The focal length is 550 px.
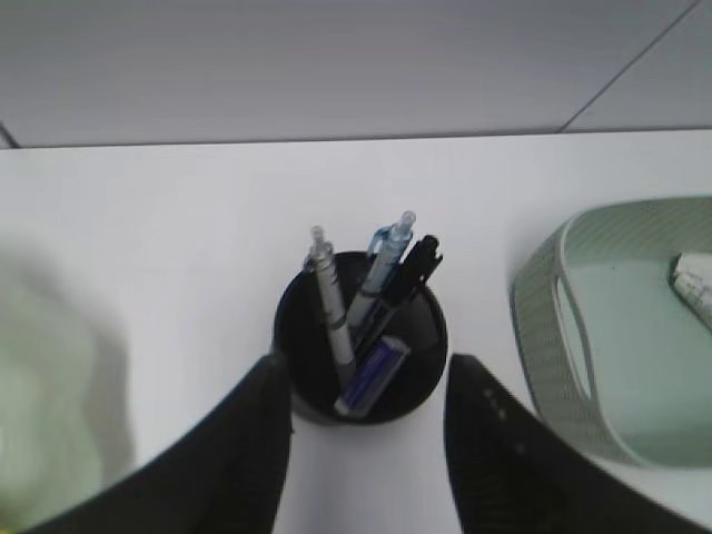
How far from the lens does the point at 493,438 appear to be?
85 millimetres

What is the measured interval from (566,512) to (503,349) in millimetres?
313

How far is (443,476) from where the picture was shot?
1.099 ft

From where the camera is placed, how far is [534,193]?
0.414 m

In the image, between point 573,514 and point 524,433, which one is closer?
point 573,514

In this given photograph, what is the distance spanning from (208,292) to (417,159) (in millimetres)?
177

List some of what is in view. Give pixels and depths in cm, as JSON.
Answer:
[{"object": "small blue-and-white block", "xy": [373, 378], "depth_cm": 24.9}]

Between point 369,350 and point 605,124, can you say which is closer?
point 369,350

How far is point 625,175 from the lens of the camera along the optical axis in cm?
43.6

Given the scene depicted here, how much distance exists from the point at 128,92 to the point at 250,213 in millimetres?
101

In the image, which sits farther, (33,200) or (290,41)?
(33,200)

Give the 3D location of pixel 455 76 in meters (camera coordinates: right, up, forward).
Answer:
(0.062, 0.107, 0.345)

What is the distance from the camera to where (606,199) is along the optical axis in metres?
0.425

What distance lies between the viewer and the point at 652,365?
15.03 inches

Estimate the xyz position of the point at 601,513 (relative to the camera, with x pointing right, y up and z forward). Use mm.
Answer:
(29, -31, 65)

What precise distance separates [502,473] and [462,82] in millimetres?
309

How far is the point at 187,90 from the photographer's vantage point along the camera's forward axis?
320 mm

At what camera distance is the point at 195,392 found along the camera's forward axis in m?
0.323
